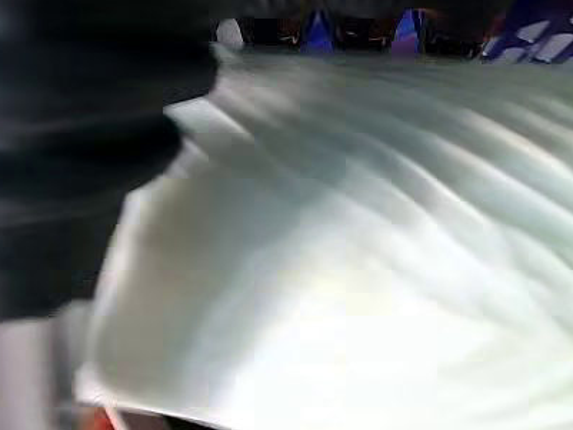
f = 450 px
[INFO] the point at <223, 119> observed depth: 0.08 metres
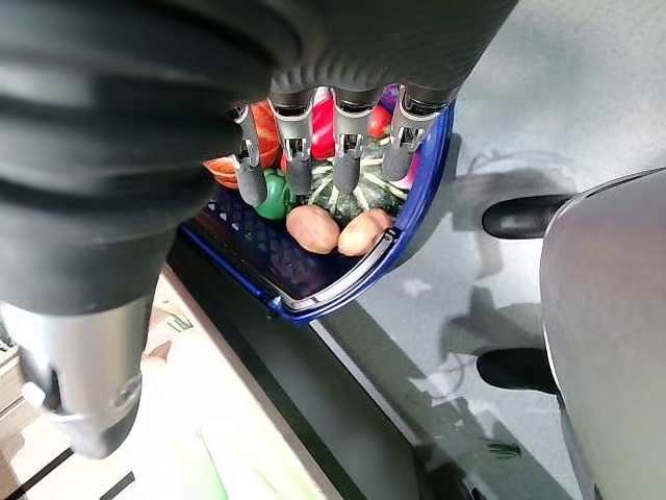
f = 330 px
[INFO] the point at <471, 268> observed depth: 0.66 metres
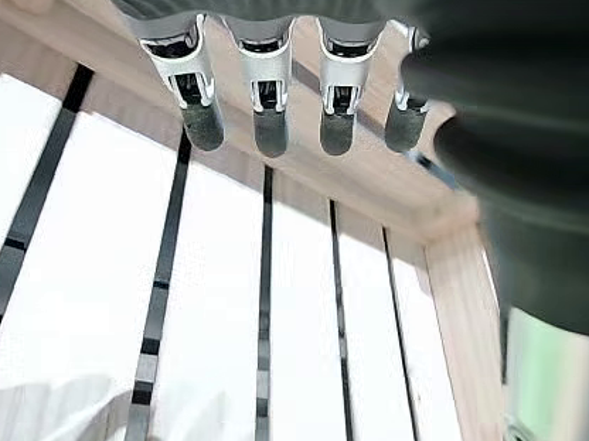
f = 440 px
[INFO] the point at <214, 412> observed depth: 0.26 metres
